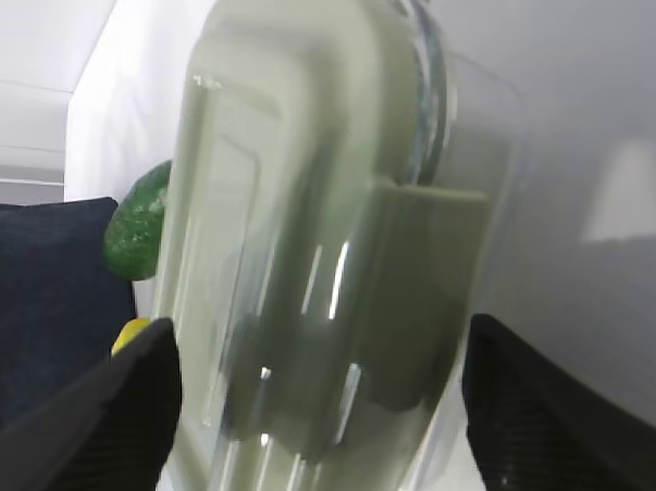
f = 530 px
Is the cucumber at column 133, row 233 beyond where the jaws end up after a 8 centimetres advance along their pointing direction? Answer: Yep.
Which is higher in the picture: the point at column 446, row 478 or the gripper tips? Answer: The gripper tips.
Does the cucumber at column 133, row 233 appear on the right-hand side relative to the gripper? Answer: Nope.
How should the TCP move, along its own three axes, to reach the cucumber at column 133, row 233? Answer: Left by 10.6 centimetres, down by 5.3 centimetres, forward by 19.3 centimetres.
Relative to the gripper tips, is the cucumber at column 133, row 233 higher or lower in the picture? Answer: Higher.
